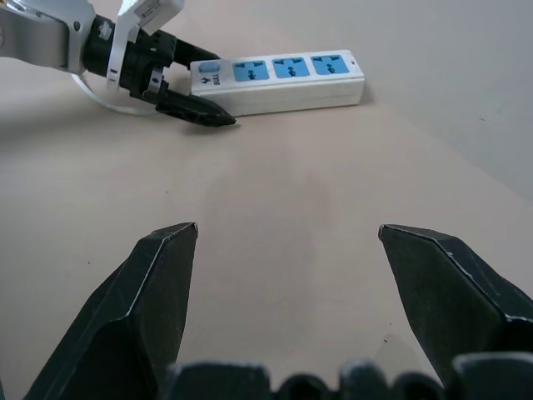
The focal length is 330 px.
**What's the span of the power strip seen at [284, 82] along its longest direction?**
roughly 0.172 m

